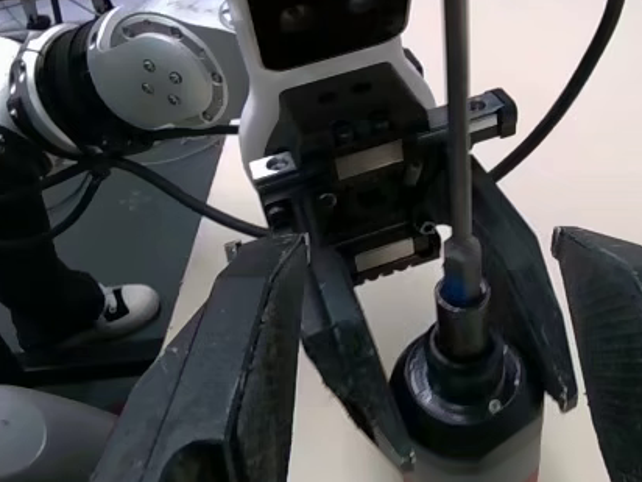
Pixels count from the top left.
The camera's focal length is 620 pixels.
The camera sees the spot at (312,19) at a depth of 13.0 centimetres.
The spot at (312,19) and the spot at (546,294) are 8.1 centimetres apart.
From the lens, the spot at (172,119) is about 26.6 centimetres away.
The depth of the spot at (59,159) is 31.1 centimetres.
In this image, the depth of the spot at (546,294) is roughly 13.6 centimetres.
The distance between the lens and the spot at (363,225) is 17.8 centimetres.
